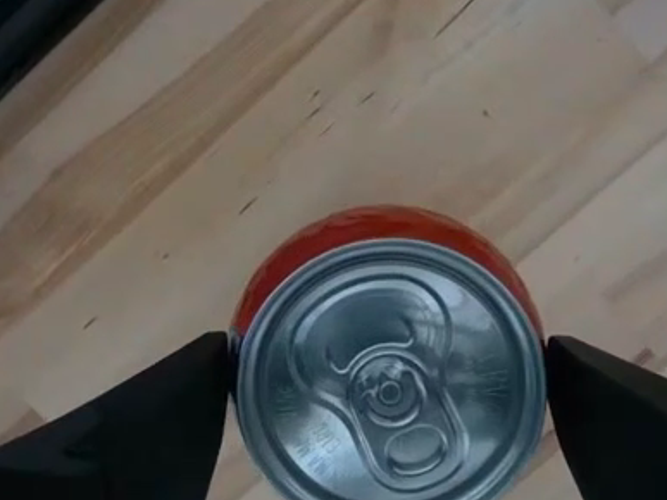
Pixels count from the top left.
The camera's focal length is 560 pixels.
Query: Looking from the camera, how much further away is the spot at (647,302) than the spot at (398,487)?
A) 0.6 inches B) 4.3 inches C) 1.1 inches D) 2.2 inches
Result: B
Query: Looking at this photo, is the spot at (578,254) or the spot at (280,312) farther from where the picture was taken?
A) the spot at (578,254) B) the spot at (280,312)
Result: A
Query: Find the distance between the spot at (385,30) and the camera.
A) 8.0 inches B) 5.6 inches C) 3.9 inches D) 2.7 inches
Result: A
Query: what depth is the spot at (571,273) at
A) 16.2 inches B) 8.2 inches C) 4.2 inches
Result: B
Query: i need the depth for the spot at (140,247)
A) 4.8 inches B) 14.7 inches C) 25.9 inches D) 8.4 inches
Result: D
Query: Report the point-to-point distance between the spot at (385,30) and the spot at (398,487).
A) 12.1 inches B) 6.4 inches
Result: B
